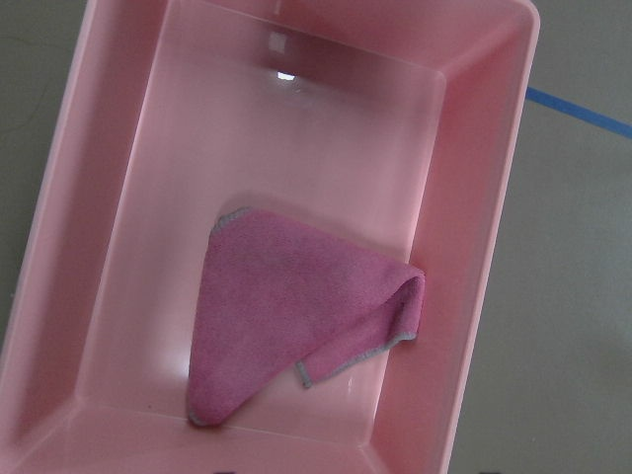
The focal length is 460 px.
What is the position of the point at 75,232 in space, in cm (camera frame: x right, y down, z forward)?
(-14.3, -0.2, 27.1)

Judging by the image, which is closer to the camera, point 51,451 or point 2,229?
point 51,451

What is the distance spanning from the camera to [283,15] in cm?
33.6

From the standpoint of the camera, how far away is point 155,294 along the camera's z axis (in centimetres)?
33.4

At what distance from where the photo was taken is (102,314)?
328mm

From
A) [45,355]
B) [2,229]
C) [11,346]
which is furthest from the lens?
[2,229]

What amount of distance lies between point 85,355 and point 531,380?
35.1cm

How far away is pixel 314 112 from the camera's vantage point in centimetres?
35.1

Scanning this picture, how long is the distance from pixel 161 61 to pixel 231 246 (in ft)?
0.48

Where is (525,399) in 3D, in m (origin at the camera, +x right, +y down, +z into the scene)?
(0.174, 0.137, 0.381)

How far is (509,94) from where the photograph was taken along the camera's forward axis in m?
0.28

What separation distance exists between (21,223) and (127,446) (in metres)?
0.17

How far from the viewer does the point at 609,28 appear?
15.46 inches

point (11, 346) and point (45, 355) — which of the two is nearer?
point (11, 346)

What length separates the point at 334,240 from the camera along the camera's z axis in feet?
1.10

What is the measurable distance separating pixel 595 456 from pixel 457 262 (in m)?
0.25

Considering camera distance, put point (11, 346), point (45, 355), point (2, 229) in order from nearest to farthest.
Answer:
point (11, 346), point (45, 355), point (2, 229)

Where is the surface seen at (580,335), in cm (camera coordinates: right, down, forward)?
(22.4, 8.5, 38.9)

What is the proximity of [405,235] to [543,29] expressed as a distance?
0.21 m

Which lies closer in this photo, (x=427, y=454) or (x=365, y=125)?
(x=427, y=454)

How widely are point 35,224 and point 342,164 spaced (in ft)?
0.69

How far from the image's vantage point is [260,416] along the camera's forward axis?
0.34 meters

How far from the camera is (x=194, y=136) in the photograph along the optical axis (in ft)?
1.11
